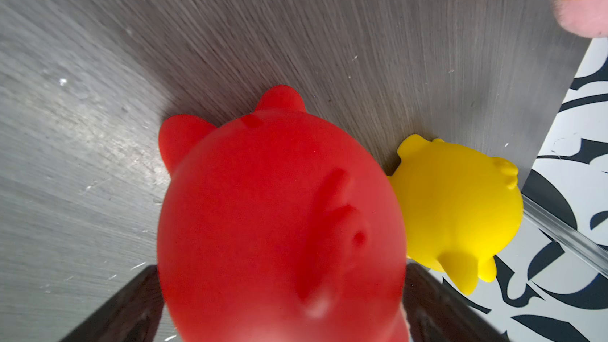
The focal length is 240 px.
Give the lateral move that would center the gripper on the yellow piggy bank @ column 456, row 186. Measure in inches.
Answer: The left-right offset of the yellow piggy bank @ column 456, row 186 with respect to the end effector is 5.6in to the right.
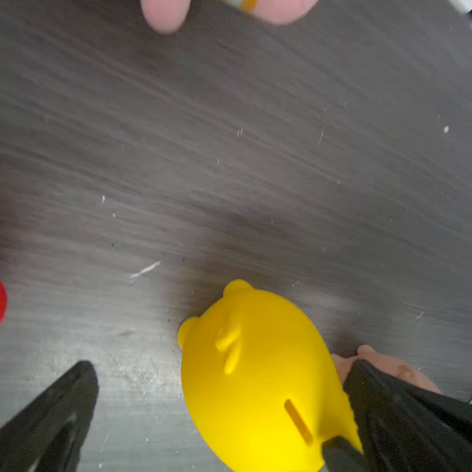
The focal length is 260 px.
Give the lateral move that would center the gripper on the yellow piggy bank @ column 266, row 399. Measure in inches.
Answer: The left-right offset of the yellow piggy bank @ column 266, row 399 with respect to the end effector is 1.0in to the right.
